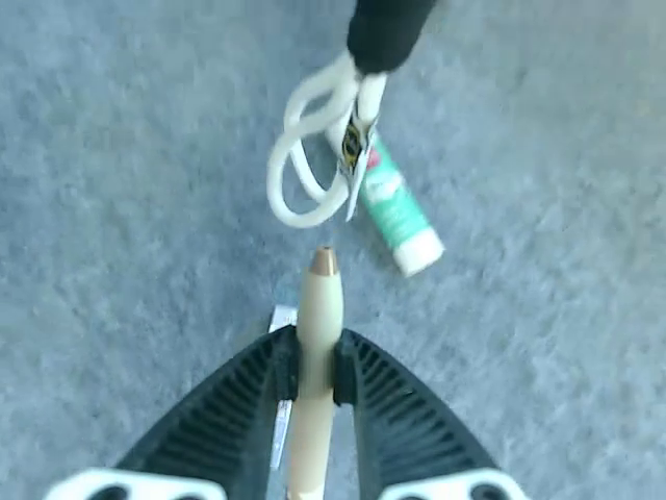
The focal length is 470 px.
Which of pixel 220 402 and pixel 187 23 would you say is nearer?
pixel 220 402

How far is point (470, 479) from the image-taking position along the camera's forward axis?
0.077m

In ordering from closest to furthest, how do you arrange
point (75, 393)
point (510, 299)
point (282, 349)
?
point (282, 349) → point (75, 393) → point (510, 299)

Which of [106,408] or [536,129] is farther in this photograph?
[536,129]

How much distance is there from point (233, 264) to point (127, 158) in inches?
2.77

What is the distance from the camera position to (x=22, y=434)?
18.2 cm

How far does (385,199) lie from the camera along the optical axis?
0.721ft

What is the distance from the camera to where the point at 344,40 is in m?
0.252

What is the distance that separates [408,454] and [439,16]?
9.88 inches

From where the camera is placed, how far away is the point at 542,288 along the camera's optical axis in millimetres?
233

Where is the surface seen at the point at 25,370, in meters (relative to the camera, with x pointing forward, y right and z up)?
(0.189, -0.129, -0.048)

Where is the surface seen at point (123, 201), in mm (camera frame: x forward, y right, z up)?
(213, -101, 22)

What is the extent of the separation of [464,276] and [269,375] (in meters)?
0.145

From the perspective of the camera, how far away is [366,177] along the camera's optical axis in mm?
223

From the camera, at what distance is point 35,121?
0.712 feet

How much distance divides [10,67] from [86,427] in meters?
0.171

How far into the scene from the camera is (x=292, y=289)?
0.214 m
